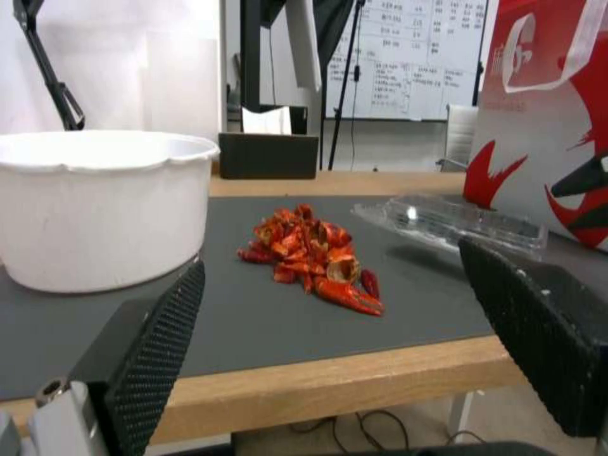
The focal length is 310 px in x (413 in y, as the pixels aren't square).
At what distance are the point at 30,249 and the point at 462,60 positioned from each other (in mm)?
3226

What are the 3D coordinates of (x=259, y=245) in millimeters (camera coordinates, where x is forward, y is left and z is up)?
(363, 51, -14)

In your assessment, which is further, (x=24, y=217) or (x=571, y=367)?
(x=24, y=217)

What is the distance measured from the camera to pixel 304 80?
145.5 cm

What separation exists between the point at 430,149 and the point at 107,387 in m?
3.43

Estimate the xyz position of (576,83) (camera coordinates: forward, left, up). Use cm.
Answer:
(44.5, -39.9, 16.0)

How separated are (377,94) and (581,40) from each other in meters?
2.38

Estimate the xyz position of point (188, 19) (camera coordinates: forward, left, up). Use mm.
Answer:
(711, 265, 367)

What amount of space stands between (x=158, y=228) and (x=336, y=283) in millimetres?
171

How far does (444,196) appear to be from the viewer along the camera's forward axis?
68.0cm

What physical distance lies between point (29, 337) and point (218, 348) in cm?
13.9

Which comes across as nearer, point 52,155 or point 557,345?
point 557,345

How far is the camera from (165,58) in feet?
2.23

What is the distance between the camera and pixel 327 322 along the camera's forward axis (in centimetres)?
26.0

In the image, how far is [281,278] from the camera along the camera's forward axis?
0.31m

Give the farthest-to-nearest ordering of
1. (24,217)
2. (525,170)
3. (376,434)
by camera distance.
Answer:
(376,434) > (525,170) > (24,217)

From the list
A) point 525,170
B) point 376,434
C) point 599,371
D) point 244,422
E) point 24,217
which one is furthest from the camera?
point 376,434

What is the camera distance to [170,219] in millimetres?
294

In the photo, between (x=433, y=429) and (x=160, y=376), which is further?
(x=433, y=429)

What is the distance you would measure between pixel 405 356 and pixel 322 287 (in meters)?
0.09

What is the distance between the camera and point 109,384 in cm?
6.6

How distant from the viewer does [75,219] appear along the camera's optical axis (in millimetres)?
247

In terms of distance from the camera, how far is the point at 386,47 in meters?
2.58
